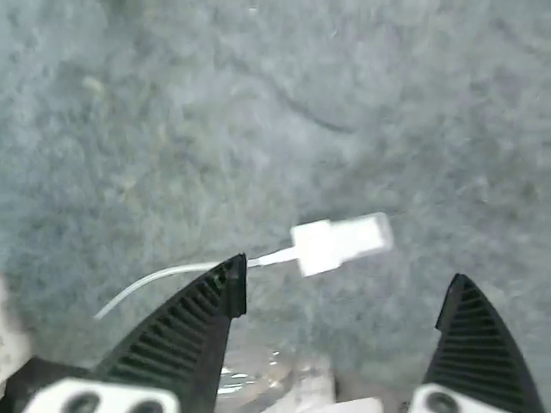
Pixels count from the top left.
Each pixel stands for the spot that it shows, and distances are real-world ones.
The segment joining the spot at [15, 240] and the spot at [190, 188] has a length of 0.098 m.
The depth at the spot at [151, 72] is 0.173 m.
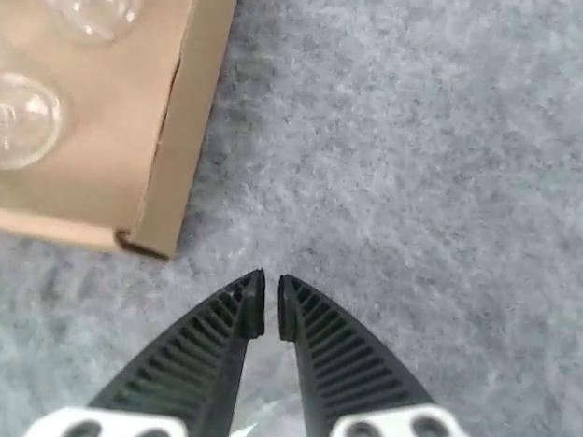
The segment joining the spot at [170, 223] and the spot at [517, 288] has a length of 0.127 m.
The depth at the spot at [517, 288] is 0.155 m.
